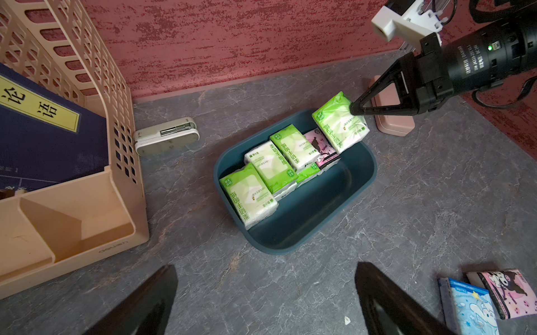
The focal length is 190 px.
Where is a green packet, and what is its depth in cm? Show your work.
Pixel: (254, 203)
Edges: (236, 171), (263, 218)
Size in pixels = √((263 − 236)² + (218 − 171)²) = 54 px
Physical size ≈ 7.3 cm
Depth = focal length × physical size ÷ size in pixels = 190 × 7.3 ÷ 54 = 25.7 cm
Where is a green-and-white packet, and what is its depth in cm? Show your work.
Pixel: (297, 149)
Edges: (282, 130), (309, 164)
Size in pixels = √((309 − 282)² + (164 − 130)²) = 43 px
Physical size ≈ 7.3 cm
Depth = focal length × physical size ÷ size in pixels = 190 × 7.3 ÷ 43 = 32.3 cm
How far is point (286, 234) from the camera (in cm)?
29.5
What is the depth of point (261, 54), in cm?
47.3
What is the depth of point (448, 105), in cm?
51.2
